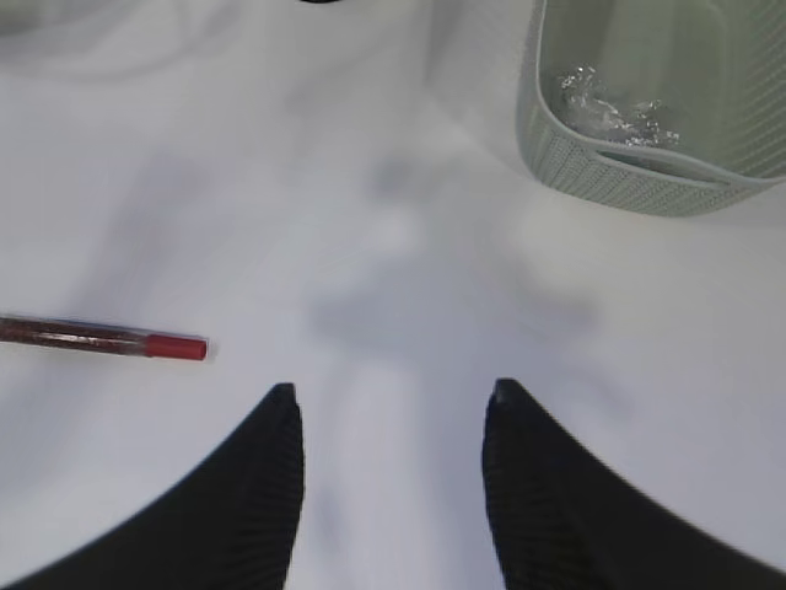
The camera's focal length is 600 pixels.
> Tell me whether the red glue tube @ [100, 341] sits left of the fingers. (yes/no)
yes
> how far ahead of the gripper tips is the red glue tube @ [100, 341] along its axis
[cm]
approximately 21.3 cm
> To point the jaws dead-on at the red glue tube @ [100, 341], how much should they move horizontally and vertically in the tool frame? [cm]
16.6 cm to the left, then 11.1 cm down
